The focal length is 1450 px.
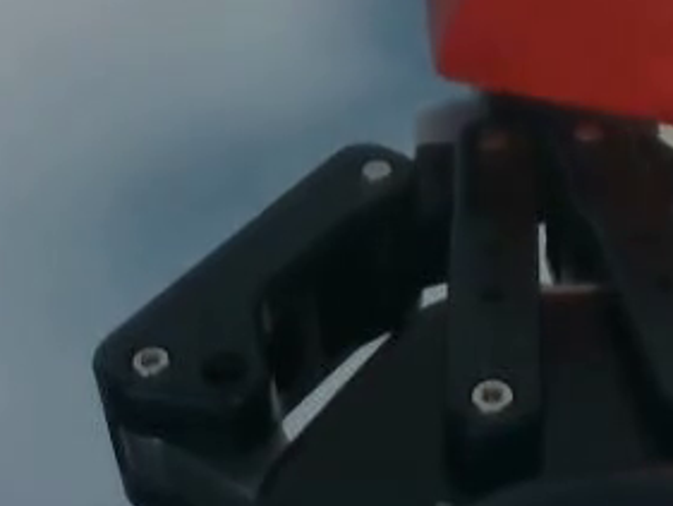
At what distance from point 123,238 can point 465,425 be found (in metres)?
0.17

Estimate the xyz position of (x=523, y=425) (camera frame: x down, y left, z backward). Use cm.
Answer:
(1.6, -1.8, -13.7)

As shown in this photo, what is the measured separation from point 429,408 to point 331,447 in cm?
1.1

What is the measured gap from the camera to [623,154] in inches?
7.30

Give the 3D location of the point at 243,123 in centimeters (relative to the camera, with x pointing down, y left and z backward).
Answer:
(-2.5, 1.8, -28.2)

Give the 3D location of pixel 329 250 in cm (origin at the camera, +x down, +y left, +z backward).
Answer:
(0.0, 0.1, -18.4)

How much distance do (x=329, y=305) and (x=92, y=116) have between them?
4.29 inches

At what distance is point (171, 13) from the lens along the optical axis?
0.27 meters

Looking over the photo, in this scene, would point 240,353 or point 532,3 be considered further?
point 532,3

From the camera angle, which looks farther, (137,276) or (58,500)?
(58,500)

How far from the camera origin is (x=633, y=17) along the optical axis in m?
0.20

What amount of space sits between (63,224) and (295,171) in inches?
1.95

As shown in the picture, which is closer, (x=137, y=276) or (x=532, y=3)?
(x=532, y=3)

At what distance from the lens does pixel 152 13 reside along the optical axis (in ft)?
0.88

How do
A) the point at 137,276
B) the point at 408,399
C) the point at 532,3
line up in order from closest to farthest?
the point at 408,399
the point at 532,3
the point at 137,276

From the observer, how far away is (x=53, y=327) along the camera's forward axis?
0.31 m

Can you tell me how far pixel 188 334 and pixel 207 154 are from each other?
4.82 inches

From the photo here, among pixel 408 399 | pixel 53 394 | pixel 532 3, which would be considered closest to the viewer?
pixel 408 399

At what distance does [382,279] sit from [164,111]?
0.10 meters

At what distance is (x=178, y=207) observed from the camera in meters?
0.29

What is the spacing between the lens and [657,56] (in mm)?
199

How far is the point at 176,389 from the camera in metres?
0.16

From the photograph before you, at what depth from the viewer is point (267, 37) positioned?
0.887ft
